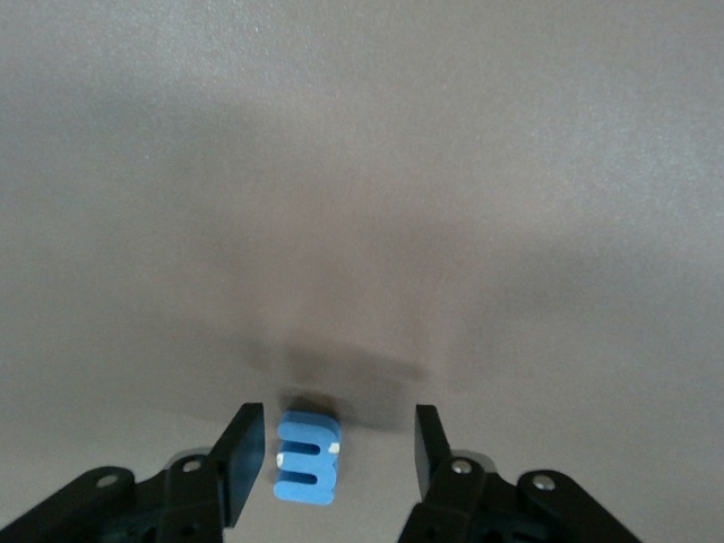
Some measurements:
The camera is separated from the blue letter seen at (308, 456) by 17 centimeters.
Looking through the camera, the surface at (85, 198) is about 15 centimeters away.
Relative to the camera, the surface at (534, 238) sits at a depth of 15 centimeters.
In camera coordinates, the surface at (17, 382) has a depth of 17 centimeters.
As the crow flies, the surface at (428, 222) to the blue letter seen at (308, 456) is 10 centimeters.
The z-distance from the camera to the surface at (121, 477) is 11 centimeters.
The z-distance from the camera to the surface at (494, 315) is 16 centimeters.
